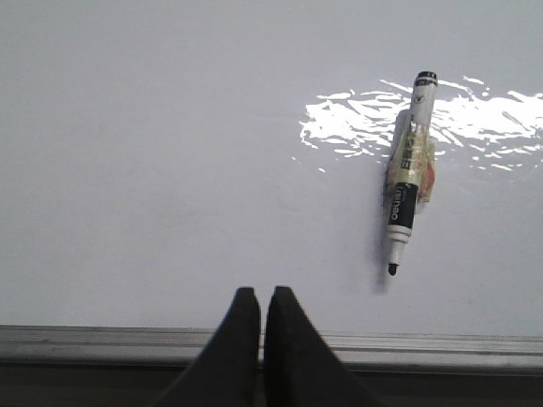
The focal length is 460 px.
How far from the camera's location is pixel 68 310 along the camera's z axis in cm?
29.0

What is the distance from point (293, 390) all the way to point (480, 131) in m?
0.308

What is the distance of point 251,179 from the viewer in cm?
31.8

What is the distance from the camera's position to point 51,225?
307mm

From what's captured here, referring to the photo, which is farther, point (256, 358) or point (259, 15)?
point (259, 15)

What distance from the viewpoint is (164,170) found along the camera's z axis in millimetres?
320

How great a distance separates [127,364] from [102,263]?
6.6 centimetres

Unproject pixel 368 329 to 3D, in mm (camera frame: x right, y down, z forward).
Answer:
(60, 78, 289)

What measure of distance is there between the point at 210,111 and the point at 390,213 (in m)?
0.147

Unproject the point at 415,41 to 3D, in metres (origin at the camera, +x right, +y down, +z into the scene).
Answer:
(0.110, -0.124, 0.355)

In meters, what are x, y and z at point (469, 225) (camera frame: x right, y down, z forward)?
(0.131, 0.015, 0.310)

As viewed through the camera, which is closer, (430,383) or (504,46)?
(430,383)

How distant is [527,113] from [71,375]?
34.9 centimetres

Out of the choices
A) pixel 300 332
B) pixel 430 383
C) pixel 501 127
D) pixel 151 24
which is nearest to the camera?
pixel 300 332

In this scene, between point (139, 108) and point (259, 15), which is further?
point (259, 15)

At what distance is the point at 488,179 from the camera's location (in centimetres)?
32.1

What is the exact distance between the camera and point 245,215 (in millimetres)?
310

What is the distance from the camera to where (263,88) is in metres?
0.341

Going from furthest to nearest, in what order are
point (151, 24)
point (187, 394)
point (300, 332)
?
point (151, 24) > point (300, 332) > point (187, 394)

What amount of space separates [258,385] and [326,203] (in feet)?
0.741

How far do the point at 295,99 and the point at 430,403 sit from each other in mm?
218

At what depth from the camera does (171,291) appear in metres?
0.294

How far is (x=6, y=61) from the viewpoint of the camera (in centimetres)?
34.6
